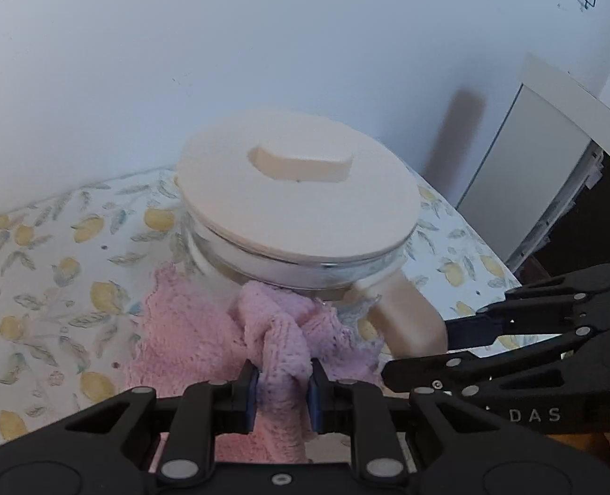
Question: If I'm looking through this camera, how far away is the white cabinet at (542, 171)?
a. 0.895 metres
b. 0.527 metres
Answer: b. 0.527 metres

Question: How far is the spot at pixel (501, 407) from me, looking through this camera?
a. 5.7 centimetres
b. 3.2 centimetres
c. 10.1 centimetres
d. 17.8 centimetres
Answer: c. 10.1 centimetres

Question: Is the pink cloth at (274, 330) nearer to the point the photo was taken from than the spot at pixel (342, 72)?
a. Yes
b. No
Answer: a. Yes

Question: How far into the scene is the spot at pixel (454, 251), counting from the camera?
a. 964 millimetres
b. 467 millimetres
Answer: b. 467 millimetres

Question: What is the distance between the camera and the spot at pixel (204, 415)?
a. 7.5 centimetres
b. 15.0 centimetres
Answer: a. 7.5 centimetres

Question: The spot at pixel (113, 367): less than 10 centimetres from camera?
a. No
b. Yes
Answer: a. No

